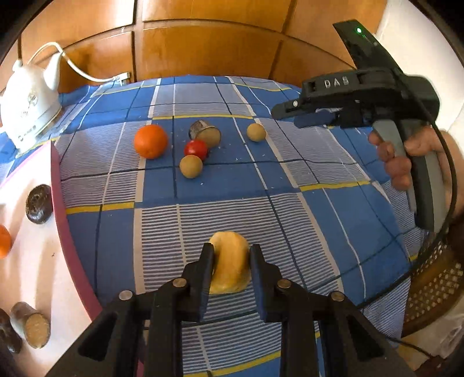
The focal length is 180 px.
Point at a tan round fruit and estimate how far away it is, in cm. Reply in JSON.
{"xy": [190, 165], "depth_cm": 17.0}
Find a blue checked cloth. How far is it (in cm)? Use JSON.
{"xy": [311, 194], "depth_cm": 20.1}
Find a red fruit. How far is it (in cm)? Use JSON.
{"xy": [195, 147], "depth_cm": 18.4}
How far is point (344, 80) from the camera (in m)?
0.089
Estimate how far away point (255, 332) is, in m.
0.109
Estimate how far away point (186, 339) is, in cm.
9.8
